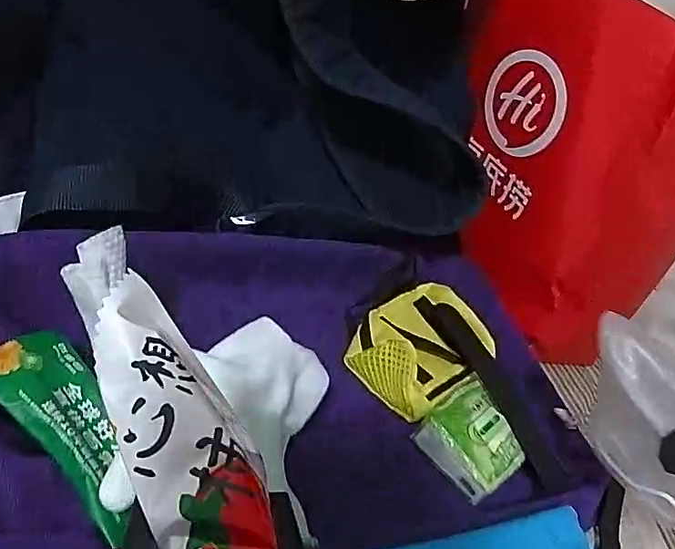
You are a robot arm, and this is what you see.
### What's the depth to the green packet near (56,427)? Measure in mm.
Depth: 202 mm.

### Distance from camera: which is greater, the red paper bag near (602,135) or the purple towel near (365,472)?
The red paper bag is deeper.

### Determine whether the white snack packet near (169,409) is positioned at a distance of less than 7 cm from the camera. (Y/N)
N.

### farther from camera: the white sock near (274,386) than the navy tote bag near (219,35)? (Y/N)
N.

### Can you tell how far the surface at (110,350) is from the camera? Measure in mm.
Its depth is about 124 mm.

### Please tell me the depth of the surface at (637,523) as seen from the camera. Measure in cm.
Close to 32.6 cm.

